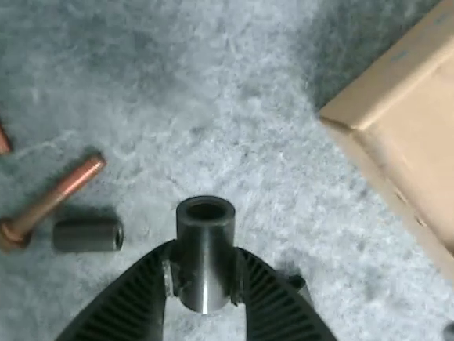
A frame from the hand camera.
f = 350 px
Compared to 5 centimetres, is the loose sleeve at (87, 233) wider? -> nope
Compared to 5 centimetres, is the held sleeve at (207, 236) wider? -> nope
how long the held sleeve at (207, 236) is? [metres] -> ~0.039 metres
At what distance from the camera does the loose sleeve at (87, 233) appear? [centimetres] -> ~18.9 centimetres
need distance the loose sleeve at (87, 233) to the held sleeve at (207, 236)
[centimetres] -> ~10.8 centimetres
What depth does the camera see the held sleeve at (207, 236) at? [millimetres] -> ~106 millimetres
